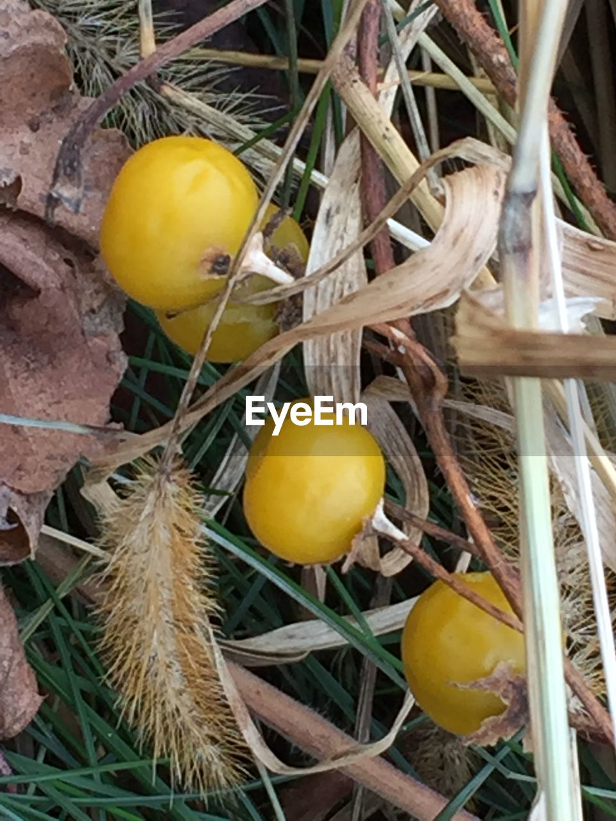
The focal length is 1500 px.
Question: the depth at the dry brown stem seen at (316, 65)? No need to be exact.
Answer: roughly 17 cm

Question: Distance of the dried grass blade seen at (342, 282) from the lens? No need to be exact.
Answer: roughly 14 cm

